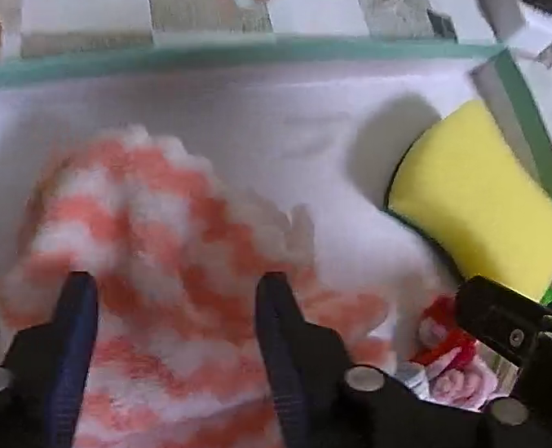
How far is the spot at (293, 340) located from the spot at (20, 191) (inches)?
5.0 inches.
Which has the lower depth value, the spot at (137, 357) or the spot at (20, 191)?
The spot at (137, 357).
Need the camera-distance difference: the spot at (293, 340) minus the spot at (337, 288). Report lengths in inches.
-4.4 inches.
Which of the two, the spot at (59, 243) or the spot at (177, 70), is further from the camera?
The spot at (177, 70).
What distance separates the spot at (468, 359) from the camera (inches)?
8.1 inches.
